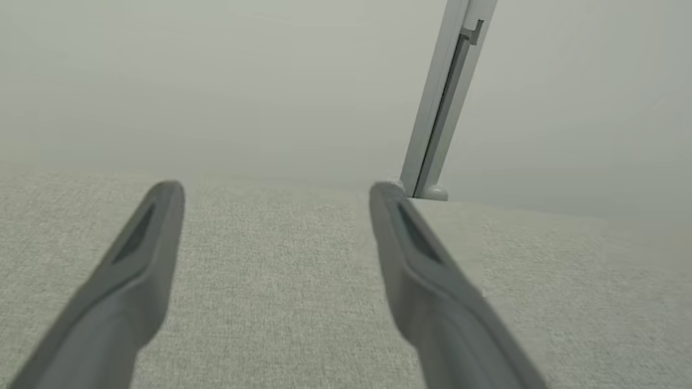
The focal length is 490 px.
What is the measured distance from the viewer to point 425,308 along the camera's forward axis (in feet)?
0.262

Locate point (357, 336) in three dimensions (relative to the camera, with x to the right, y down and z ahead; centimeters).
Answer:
(0.7, 8.2, 28.9)

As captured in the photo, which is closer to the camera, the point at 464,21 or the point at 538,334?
the point at 538,334

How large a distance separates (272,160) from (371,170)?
157mm

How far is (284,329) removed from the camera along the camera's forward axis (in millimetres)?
283

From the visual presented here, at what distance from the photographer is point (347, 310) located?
308 mm

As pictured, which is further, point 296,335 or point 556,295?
point 556,295

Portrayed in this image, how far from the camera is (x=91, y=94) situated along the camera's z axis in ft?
2.178

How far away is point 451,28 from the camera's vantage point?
686 millimetres

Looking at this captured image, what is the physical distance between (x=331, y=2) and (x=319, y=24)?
1.29 inches

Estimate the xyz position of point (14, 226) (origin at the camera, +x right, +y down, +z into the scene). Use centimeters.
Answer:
(-23.6, 2.4, 32.4)

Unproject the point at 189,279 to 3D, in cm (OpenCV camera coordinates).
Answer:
(-10.0, 5.4, 30.6)

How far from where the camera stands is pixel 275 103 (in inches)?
27.73

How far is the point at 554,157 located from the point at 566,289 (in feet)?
1.583

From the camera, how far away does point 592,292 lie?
0.379 metres

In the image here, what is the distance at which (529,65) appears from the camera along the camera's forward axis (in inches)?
28.70

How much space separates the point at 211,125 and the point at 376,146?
0.254 metres

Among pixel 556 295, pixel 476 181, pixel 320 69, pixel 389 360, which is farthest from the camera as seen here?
pixel 476 181

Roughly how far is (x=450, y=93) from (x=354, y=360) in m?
0.552

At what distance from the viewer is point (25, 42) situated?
2.026 ft

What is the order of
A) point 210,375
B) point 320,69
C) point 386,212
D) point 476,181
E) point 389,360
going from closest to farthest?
point 386,212 < point 210,375 < point 389,360 < point 320,69 < point 476,181

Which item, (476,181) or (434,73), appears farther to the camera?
(476,181)

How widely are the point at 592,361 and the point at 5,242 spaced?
380 millimetres
